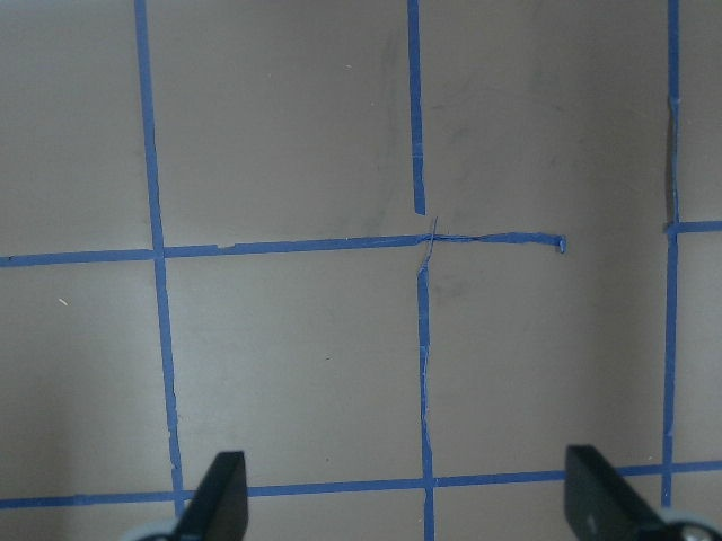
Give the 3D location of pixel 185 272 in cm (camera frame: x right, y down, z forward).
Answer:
(-16.5, 0.0, 48.9)

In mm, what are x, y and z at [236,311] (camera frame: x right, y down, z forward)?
(-119, 37, 494)

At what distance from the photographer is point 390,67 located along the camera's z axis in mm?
470

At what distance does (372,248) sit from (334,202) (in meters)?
0.056

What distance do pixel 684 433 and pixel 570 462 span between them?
0.470m

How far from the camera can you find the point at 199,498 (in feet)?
0.389

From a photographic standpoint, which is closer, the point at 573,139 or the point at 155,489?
the point at 573,139

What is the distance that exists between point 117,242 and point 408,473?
35.5cm

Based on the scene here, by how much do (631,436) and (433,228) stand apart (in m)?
0.286

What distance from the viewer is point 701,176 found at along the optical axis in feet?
1.597

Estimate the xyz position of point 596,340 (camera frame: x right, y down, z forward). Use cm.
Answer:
(22.5, 6.6, 50.4)

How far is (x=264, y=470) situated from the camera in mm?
513

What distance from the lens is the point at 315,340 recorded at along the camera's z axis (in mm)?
499

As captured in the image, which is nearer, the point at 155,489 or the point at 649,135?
the point at 649,135

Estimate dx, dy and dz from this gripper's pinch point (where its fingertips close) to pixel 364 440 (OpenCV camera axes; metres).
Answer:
(-0.010, 0.106, 0.351)

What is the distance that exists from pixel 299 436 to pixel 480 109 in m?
0.352

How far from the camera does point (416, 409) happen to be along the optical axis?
0.508 m

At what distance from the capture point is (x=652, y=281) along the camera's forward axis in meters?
0.498

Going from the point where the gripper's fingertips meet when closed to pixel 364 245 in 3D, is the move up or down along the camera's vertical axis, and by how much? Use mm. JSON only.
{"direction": "up", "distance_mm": 83}

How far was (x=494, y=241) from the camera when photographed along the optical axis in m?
0.491

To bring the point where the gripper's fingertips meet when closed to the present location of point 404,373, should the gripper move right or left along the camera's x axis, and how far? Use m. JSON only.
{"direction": "right", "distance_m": 0.028}

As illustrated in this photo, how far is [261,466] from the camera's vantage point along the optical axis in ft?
1.681

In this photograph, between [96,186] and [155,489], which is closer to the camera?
[96,186]

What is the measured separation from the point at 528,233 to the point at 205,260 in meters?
0.302

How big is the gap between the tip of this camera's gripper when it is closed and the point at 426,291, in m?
0.340
